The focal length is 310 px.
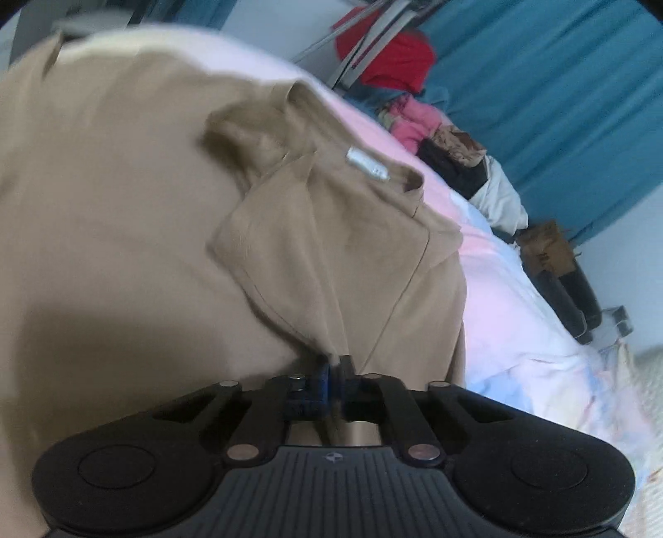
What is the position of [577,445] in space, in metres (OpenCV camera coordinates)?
(0.056, 0.036, 0.047)

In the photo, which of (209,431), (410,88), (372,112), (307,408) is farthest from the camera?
(372,112)

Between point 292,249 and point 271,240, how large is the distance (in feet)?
0.034

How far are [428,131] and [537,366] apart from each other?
0.963 metres

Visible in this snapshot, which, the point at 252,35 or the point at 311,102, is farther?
the point at 252,35

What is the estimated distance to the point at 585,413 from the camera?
456 mm

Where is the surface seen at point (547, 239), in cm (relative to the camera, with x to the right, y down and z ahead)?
(108.9, -25.3, 130.2)

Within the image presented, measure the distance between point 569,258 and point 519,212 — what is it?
68.5 centimetres

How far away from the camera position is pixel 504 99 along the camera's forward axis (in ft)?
3.479

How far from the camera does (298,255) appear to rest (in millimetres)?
135

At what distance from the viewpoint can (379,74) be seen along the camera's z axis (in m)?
0.860

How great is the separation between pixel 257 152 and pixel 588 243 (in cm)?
209.1

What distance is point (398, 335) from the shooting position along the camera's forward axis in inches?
6.33

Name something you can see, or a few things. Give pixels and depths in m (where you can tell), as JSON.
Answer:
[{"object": "white neck label", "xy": [367, 164]}, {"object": "sleeve", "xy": [265, 231], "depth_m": 0.134}, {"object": "tan short-sleeved cotton t-shirt", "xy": [124, 215]}]

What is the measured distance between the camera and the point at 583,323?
102.8 centimetres

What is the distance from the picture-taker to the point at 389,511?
0.135 ft

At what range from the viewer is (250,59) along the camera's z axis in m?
0.240
